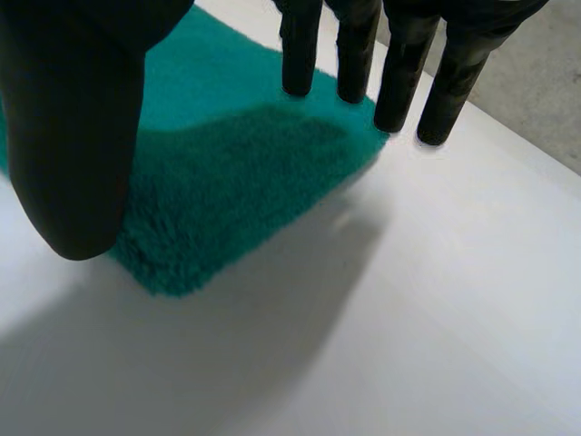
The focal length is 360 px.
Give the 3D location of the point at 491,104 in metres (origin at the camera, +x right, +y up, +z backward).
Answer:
(0.336, 0.181, -0.583)

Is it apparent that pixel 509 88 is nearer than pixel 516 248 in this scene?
No

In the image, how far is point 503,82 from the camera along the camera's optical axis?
563mm

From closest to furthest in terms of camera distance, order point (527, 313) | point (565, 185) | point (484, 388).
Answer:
point (484, 388) < point (527, 313) < point (565, 185)

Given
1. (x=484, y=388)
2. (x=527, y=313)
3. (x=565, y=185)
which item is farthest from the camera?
(x=565, y=185)

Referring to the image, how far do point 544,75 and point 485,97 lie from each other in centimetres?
8.1

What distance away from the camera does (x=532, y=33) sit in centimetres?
52.2

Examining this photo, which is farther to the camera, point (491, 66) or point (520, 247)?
point (491, 66)

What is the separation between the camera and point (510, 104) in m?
0.570

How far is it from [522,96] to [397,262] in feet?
1.715

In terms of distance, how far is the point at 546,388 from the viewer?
17.0 centimetres

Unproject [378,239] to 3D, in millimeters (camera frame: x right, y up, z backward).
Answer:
(52, -14, -205)

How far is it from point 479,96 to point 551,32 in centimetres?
11.9

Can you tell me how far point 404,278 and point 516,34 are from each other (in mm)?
537

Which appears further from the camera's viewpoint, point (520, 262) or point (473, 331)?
point (520, 262)

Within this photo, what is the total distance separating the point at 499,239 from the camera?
0.850 ft

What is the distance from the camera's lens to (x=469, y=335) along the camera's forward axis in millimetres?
175

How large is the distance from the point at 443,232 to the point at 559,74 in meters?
0.473

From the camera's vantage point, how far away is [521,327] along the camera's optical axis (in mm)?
196

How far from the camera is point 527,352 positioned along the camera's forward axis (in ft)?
0.599

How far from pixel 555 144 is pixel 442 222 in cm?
46.7

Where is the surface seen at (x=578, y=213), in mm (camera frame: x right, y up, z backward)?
(322, 2, -391)

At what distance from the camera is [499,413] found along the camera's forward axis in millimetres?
150
